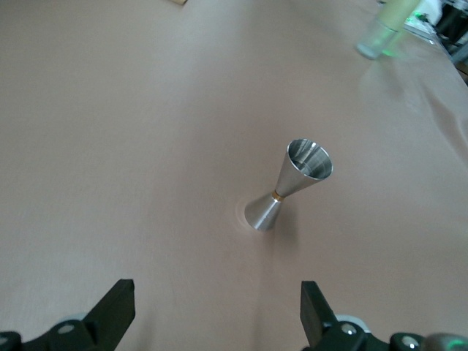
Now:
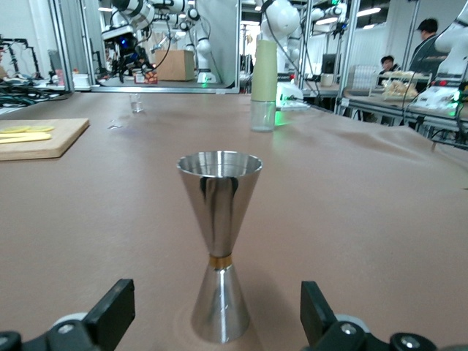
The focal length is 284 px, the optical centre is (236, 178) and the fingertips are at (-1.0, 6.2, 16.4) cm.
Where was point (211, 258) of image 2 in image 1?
[274, 191]
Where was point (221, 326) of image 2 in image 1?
[258, 222]
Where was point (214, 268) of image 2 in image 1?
[273, 196]
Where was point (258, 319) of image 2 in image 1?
[279, 226]
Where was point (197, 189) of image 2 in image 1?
[287, 163]
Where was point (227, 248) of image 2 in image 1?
[284, 194]
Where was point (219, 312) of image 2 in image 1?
[261, 216]
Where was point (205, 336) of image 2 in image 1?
[248, 219]
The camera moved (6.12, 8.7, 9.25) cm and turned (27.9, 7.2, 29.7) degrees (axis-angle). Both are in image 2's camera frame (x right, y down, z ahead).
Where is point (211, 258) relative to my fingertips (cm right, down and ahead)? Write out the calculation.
In image 1: (274, 191)
Lens distortion: small
Corrected for the turn = (274, 191) rotated by (-27.9, -7.2, -29.7) degrees = (282, 322)
Disparity in x = 282 − 211 = 71 px
Pixels from centre = 282 − 236 = 46 px
Depth = (focal length × move right − pixels from centre × move ahead) ÷ disparity = (284 × 6.12 − 46 × 9.25) ÷ 71 = (1738.08 − 425.5) ÷ 71 = 1312.58 ÷ 71 = 18.5 cm
Right of the camera = (x − centre x) × depth ÷ focal length = (211 − 236) × 18.5 ÷ 284 = -1.6 cm
Down from the camera = (y − centre y) × depth ÷ focal length = (258 − 178) × 18.5 ÷ 284 = 5.2 cm
Offset = (right, down, depth) − fingertips = (-1.6, 5.2, 18.5) − (-1.0, 6.2, 16.4) = (-0.6, -1.0, 2.1) cm
Would the fingertips close on that exact spot? no
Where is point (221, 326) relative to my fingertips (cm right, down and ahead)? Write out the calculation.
In image 1: (258, 222)
Lens distortion: small
Corrected for the turn = (258, 222) rotated by (-27.9, -7.2, -29.7) degrees = (287, 369)
Disparity in x = 287 − 221 = 66 px
Pixels from centre = 287 − 236 = 51 px
Depth = (focal length × move right − pixels from centre × move ahead) ÷ disparity = (284 × 6.12 − 51 × 9.25) ÷ 66 = (1738.08 − 471.75) ÷ 66 = 1266.33 ÷ 66 = 19.2 cm
Right of the camera = (x − centre x) × depth ÷ focal length = (221 − 236) × 19.2 ÷ 284 = -1.0 cm
Down from the camera = (y − centre y) × depth ÷ focal length = (326 − 178) × 19.2 ÷ 284 = 10.0 cm
Offset = (right, down, depth) − fingertips = (-1.0, 10.0, 19.2) − (-1.0, 6.2, 16.4) = (0.0, 3.8, 2.8) cm
Would the fingertips close on that exact spot? no
